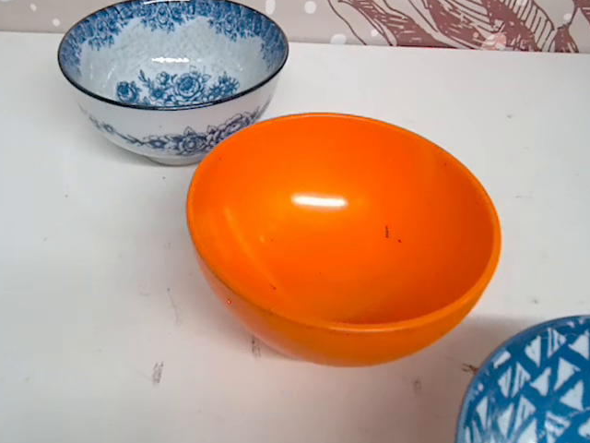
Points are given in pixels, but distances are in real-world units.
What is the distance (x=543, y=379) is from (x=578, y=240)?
134 millimetres

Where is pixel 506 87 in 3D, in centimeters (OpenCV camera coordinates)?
(13.7, -8.4, 41.8)

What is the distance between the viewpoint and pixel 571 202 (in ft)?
1.10

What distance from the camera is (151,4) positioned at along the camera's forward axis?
35.0cm

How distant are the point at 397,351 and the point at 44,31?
15.67 inches

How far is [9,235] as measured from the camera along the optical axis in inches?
11.18

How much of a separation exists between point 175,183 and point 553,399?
0.641 ft

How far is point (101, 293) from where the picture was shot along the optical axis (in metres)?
0.27

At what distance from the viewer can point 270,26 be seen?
0.34 m

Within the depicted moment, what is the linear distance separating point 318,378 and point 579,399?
0.09 metres

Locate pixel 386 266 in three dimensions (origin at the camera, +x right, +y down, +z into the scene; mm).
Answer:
(37, 16, 268)

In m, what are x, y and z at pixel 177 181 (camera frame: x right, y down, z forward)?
(-0.063, -0.021, 0.321)

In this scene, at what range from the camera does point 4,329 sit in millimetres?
247

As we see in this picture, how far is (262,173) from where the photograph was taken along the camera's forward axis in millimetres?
263

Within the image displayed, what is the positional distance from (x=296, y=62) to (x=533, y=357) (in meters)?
0.28

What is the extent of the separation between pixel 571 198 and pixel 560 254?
1.70 inches

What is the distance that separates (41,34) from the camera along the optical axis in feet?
1.41

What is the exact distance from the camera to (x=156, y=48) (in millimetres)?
357
